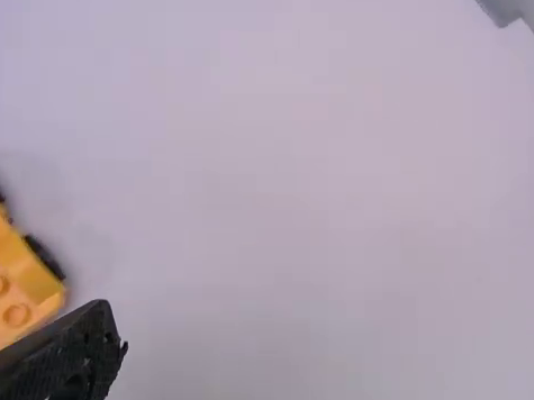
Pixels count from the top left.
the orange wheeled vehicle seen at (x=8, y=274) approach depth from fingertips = 0.07 meters.
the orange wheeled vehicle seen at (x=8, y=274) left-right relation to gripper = Left.
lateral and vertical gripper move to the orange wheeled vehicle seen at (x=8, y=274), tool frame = Left: 0.14 meters and down: 0.05 meters.
